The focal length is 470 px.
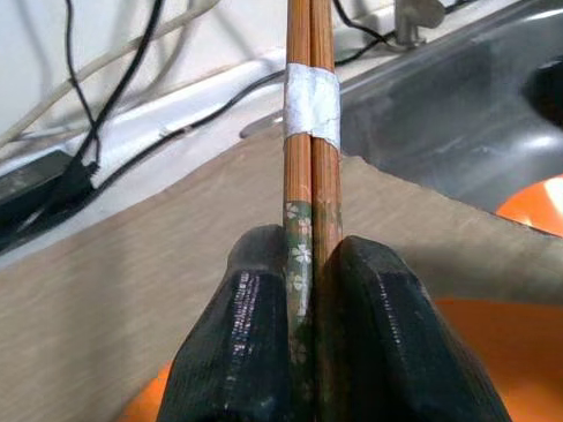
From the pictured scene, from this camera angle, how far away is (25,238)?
362mm

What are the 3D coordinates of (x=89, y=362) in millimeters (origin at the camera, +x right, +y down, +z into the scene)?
(-102, 81, 244)

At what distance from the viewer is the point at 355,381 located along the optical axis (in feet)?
0.240

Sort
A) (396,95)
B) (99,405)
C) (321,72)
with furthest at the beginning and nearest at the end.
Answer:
(396,95)
(99,405)
(321,72)

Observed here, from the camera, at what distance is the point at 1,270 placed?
0.325 m

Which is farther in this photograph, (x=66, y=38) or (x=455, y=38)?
(x=455, y=38)

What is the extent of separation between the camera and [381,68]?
0.529m

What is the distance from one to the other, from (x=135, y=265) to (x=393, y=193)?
17.9cm

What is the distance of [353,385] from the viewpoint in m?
0.074

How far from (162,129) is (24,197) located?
15.0 centimetres

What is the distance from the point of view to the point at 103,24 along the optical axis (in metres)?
0.411

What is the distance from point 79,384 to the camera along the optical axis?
23.4 centimetres

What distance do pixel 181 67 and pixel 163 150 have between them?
0.094 meters

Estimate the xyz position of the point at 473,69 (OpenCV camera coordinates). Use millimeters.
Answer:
(238, -175, 585)

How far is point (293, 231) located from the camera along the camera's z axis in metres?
0.098

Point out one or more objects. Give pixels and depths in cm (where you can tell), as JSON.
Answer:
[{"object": "chopsticks", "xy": [309, 166], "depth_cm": 11.0}, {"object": "plate", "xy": [523, 374]}]

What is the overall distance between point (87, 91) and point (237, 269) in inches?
15.20

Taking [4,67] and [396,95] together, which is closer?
[4,67]
